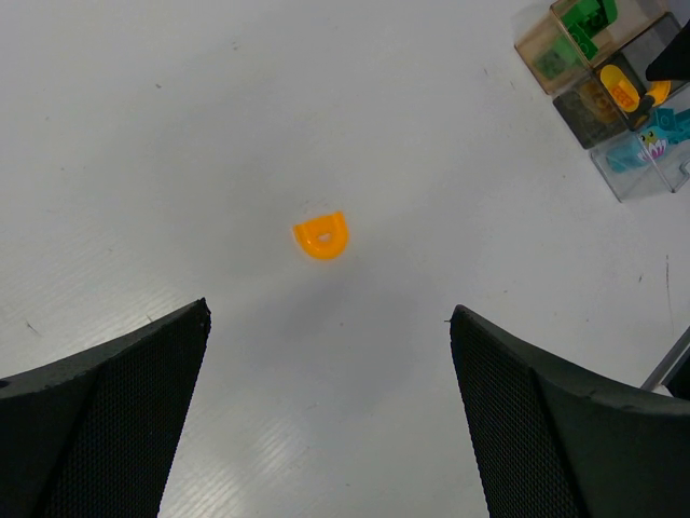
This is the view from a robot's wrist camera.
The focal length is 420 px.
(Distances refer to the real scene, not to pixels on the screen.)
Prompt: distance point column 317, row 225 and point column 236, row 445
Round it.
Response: Approx. 20 centimetres.

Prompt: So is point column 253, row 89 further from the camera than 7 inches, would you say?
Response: Yes.

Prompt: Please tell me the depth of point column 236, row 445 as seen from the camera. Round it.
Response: Approx. 35 centimetres.

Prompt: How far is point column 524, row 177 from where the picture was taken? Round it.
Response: Approx. 48 centimetres.

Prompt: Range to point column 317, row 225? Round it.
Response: Approx. 39 centimetres.

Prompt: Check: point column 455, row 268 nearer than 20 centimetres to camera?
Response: No.

